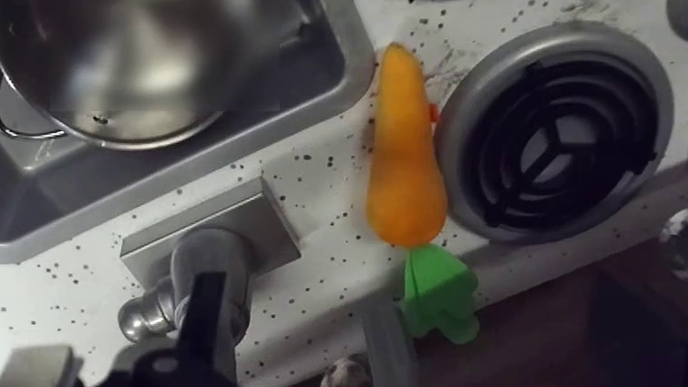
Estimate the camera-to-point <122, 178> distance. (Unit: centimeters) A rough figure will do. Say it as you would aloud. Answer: thirty-six centimetres
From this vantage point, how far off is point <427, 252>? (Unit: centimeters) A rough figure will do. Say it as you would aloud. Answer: thirty-nine centimetres
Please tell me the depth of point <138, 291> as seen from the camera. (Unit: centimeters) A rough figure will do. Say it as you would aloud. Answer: forty centimetres
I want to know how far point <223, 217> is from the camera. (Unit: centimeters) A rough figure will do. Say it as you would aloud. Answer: thirty-six centimetres
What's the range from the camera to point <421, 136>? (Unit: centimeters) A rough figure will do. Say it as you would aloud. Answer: thirty-five centimetres
